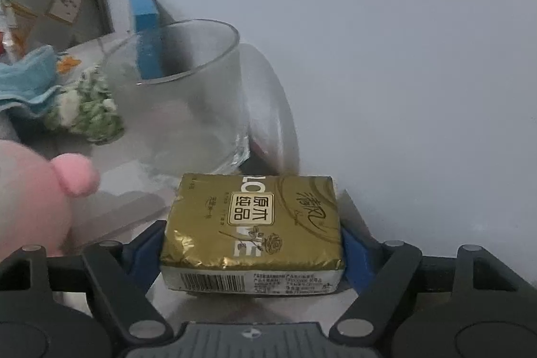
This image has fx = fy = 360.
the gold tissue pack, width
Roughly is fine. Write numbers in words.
six centimetres
